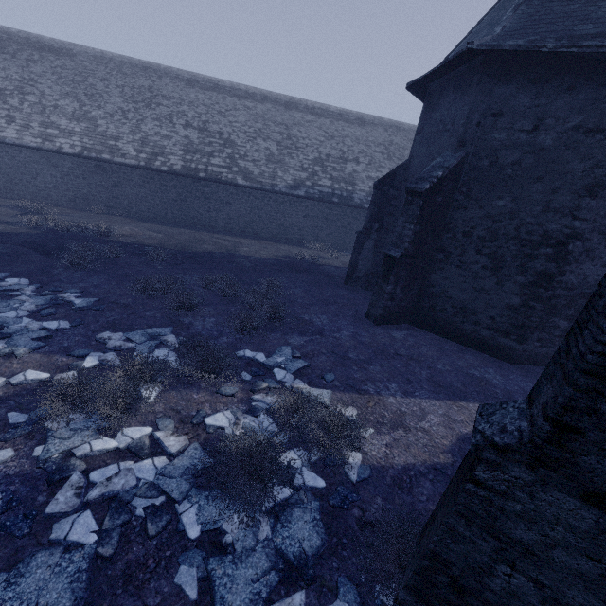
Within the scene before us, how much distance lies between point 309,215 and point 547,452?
1818cm

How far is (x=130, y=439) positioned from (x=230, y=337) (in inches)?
131

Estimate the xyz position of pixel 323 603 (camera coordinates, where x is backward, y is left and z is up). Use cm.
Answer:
(-294, -20, -292)

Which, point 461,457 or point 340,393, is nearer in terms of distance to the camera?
point 461,457

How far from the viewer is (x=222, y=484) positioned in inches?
148

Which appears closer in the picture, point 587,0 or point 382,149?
point 587,0

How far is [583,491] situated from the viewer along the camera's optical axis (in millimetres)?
1907

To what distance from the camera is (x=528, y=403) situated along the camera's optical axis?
7.64 ft

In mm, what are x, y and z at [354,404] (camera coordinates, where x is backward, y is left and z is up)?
(-5754, -980, -1933)

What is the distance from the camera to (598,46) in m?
5.98

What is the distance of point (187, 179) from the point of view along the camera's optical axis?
1738 cm

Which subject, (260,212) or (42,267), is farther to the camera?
(260,212)

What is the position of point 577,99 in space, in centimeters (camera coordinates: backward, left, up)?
(-673, -609, 451)

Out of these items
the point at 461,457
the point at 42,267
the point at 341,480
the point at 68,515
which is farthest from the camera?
the point at 42,267

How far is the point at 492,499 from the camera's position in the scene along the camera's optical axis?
7.26ft

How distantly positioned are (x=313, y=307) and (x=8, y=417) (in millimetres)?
7355

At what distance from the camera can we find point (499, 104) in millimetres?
7488

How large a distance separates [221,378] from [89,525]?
2848mm

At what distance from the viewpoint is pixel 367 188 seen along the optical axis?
64.2ft

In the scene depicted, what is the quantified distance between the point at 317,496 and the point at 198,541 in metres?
1.48

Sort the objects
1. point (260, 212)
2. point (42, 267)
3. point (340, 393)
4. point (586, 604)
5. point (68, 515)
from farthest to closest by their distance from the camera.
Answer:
point (260, 212), point (42, 267), point (340, 393), point (68, 515), point (586, 604)

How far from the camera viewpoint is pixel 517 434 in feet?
6.90

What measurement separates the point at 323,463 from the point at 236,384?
215cm
